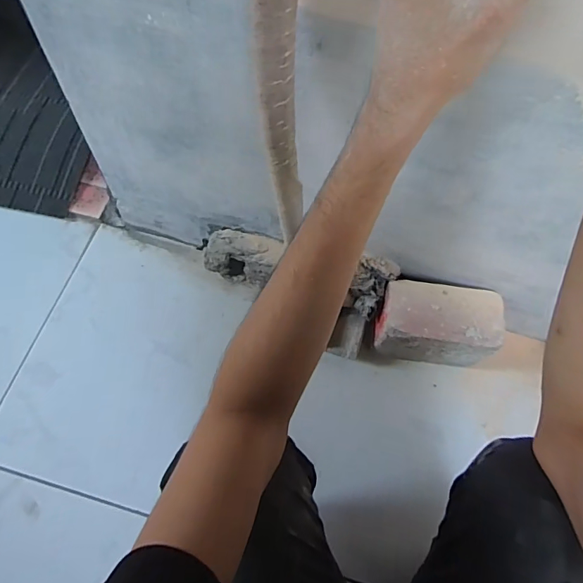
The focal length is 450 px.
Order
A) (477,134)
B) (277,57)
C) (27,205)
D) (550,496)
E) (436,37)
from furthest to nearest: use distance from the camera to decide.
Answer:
(27,205)
(477,134)
(277,57)
(550,496)
(436,37)

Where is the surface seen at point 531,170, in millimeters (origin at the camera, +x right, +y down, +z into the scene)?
(283, -142, 530)

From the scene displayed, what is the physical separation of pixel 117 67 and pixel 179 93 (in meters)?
0.085

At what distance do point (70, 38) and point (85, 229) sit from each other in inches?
17.37

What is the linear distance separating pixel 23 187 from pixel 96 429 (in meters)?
0.533

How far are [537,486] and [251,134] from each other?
53.1cm

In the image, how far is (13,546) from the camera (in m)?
0.721

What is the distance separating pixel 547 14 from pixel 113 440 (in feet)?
2.742

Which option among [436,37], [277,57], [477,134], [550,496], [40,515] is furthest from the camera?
[40,515]

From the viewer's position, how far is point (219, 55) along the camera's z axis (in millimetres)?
532

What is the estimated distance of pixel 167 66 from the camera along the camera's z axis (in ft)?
1.840

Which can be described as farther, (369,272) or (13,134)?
(13,134)

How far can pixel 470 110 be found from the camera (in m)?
0.512

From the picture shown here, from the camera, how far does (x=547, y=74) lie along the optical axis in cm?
44.7

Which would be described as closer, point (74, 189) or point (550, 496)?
point (550, 496)

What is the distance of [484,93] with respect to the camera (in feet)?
1.614

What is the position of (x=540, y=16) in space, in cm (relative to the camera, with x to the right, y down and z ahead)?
(23.4, -25.8, 42.2)

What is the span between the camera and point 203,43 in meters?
0.520

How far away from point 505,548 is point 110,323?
71.8 centimetres

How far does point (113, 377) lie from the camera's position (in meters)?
0.818

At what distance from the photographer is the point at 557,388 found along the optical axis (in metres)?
0.382

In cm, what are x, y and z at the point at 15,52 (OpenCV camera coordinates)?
(-61.6, -53.3, 100.3)

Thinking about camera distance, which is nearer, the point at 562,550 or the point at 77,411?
the point at 562,550
